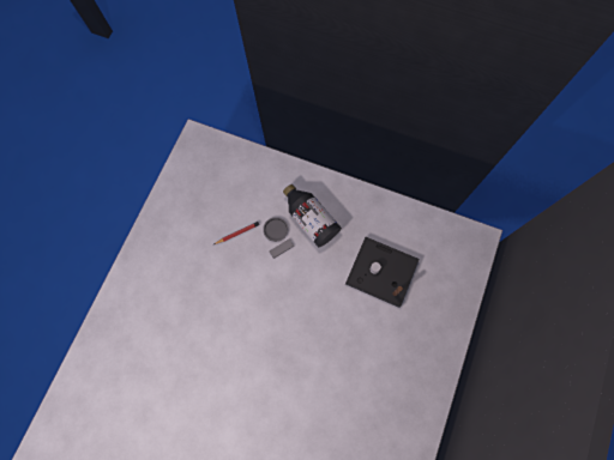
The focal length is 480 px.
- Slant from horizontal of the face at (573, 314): 90°
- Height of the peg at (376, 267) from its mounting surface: 2.5 centimetres
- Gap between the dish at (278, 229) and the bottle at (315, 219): 2.1 centimetres
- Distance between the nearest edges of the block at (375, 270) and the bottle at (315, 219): 5.6 centimetres
